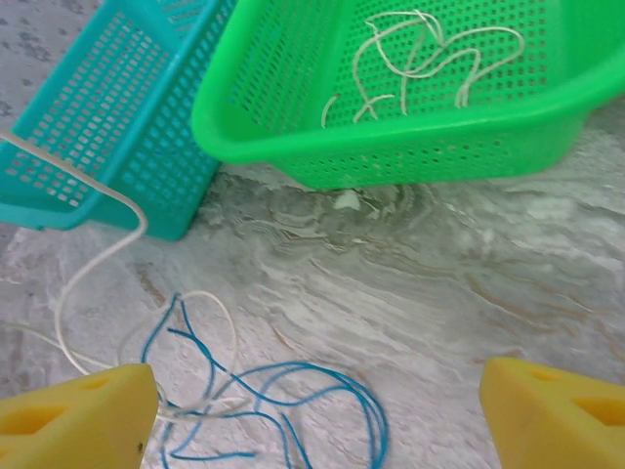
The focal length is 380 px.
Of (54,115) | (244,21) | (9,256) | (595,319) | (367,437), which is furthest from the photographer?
(9,256)

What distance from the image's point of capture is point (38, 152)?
0.223 m

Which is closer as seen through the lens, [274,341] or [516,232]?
[516,232]

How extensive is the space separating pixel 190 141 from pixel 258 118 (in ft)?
0.252

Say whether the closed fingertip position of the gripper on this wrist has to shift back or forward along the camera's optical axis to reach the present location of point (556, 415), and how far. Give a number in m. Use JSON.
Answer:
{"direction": "back", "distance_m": 0.027}

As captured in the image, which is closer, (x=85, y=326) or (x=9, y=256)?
(x=85, y=326)

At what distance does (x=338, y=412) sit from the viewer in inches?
8.80

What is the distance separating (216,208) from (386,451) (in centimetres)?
24.8

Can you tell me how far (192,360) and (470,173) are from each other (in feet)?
0.781

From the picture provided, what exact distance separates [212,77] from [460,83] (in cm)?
18.3

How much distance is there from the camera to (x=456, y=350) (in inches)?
8.23

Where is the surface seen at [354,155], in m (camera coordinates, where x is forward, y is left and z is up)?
(0.225, -0.024, 0.047)

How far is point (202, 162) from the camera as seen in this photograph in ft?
1.171

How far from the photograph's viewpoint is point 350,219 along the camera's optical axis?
282 mm

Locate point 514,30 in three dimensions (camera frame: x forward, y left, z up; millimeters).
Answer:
(279, -148, 151)

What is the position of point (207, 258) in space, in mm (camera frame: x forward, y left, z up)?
(334, 93, -21)

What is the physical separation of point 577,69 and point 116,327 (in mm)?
410

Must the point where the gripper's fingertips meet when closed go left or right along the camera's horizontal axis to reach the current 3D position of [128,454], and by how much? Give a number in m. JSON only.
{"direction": "left", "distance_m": 0.041}

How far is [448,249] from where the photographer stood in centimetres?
23.7

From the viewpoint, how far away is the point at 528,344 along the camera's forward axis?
0.638 ft

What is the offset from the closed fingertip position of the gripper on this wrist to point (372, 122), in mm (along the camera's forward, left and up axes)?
(88, -27, 89)

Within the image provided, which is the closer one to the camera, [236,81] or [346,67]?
[236,81]

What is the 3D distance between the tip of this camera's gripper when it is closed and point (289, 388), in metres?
0.164

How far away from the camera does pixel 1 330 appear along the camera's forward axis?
0.442 metres

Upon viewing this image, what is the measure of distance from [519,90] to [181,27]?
1.482 feet

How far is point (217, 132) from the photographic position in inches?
9.61

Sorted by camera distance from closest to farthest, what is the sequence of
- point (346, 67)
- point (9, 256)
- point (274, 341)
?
point (274, 341)
point (346, 67)
point (9, 256)
